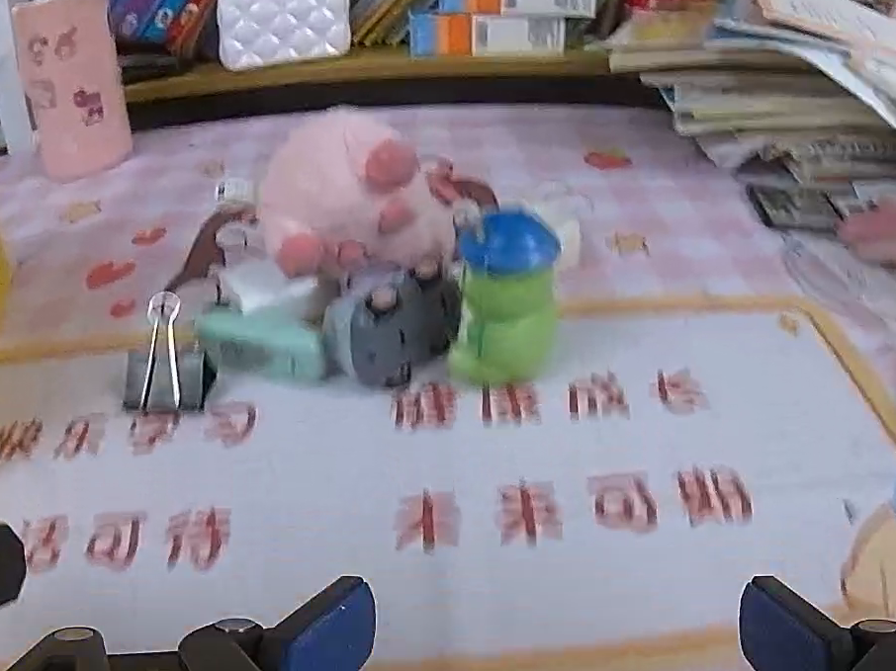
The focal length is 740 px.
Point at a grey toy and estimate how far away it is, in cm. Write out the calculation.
Position in the image: (391, 340)
Edges: (386, 272), (398, 387)
Apparent span = √((398 - 386)² + (387 - 272)²) = 116 px
True span ≈ 5.0 cm
Distance = focal length · true span / apparent span = 740 · 5.0 / 116 = 31.9 cm
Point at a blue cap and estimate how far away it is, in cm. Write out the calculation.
Position in the image: (510, 244)
Edges: (459, 243), (559, 243)
Apparent span = 559 - 459 = 100 px
True span ≈ 4.0 cm
Distance = focal length · true span / apparent span = 740 · 4.0 / 100 = 29.6 cm
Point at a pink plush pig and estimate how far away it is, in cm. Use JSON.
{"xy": [353, 190], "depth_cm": 30.6}
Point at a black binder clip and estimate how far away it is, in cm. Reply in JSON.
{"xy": [165, 373], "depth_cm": 29.9}
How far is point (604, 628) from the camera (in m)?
0.235
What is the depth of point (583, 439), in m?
0.303
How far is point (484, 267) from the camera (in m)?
0.284
